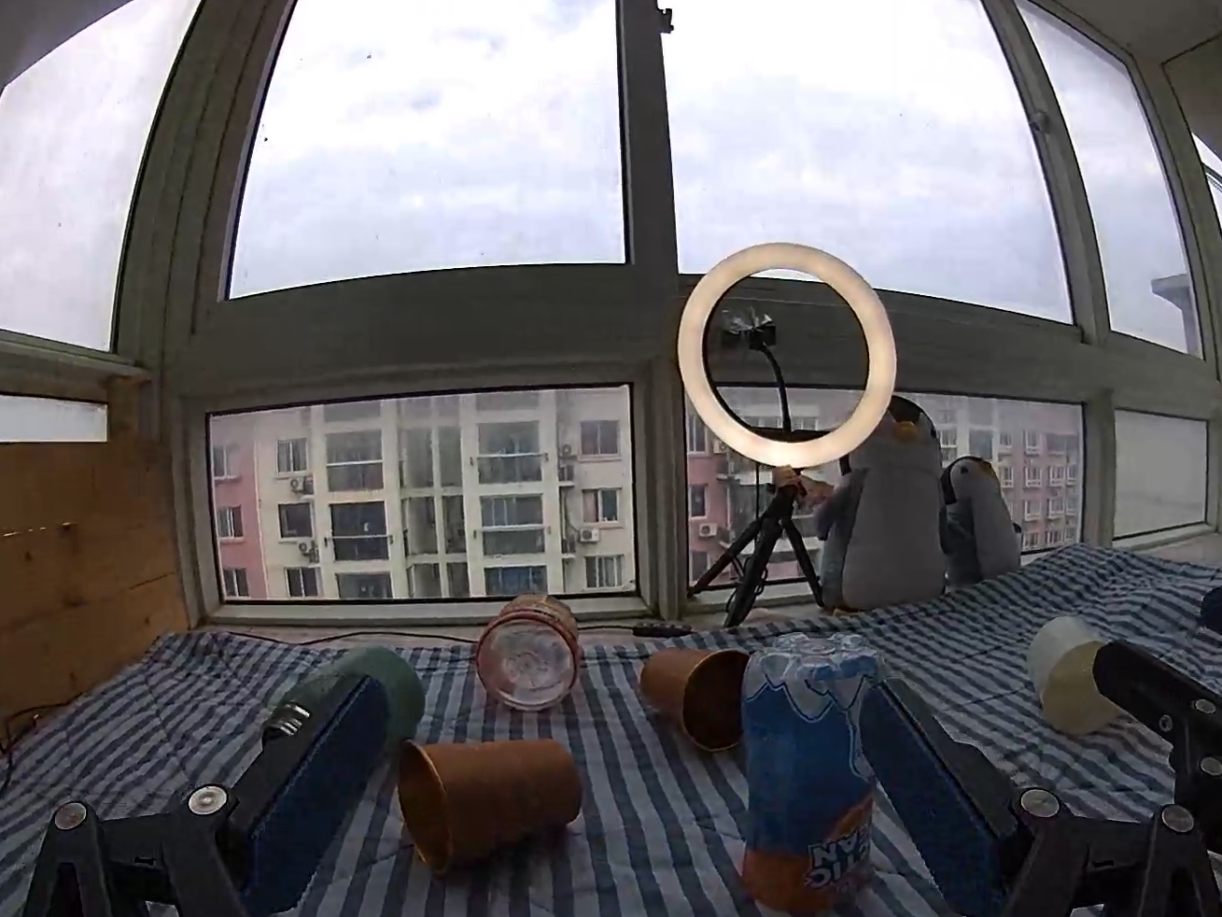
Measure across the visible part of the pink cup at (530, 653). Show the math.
Actual size ≈ 8.8 cm
Edge pixels: (494, 617), (569, 692)
Apparent size = √((569 - 494)² + (692 - 617)²) = 106 px
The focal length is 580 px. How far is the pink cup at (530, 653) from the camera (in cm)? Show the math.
Depth = focal length · actual size / apparent size = 580 · 8.8 / 106 = 48.2 cm
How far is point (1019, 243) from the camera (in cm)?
84.9
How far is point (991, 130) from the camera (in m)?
0.821
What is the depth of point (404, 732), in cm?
38.2
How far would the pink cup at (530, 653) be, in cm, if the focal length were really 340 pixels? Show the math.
Depth = focal length · actual size / apparent size = 340 · 8.8 / 106 = 28.2 cm
